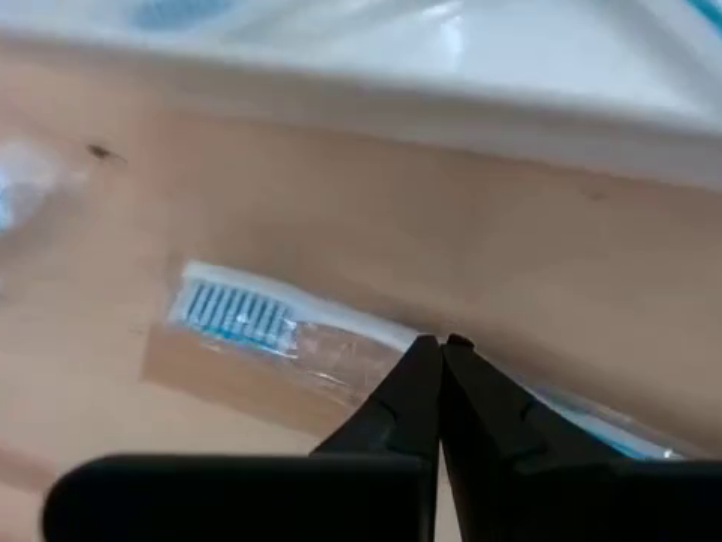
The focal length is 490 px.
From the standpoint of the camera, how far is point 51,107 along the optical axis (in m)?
0.131

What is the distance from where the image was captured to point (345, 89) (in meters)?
0.116

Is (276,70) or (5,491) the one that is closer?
(276,70)

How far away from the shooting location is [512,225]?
12.1 centimetres

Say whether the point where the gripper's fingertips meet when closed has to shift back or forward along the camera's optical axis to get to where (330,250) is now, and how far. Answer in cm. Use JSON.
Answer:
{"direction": "forward", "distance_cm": 1.9}

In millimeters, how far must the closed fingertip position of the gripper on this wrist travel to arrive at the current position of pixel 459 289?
23

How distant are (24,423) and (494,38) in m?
0.162

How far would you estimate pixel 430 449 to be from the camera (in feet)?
0.196

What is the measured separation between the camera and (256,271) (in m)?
0.130

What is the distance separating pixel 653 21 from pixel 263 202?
0.101 m

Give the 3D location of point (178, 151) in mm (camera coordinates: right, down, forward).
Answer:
(-47, -31, 129)

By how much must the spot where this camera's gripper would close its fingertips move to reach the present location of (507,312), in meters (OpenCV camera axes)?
(0.020, -0.009, 0.015)

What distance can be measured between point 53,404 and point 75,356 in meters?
0.016

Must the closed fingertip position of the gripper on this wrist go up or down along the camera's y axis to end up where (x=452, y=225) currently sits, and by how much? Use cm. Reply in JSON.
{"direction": "up", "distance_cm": 3.1}

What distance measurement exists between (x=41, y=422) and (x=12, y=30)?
104 millimetres

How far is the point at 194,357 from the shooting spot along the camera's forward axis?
0.135m

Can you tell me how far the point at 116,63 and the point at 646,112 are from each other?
128 millimetres

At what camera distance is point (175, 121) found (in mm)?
128

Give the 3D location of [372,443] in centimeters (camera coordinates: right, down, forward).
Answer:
(0.2, 2.1, 6.1)

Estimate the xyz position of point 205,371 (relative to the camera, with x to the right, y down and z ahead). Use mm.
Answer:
(-42, 27, 135)

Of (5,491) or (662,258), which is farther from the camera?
(5,491)

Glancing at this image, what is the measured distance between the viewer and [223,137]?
0.127 metres

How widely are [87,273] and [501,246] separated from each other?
11.0cm

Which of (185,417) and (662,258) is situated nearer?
(662,258)

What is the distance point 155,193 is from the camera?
13.1 centimetres
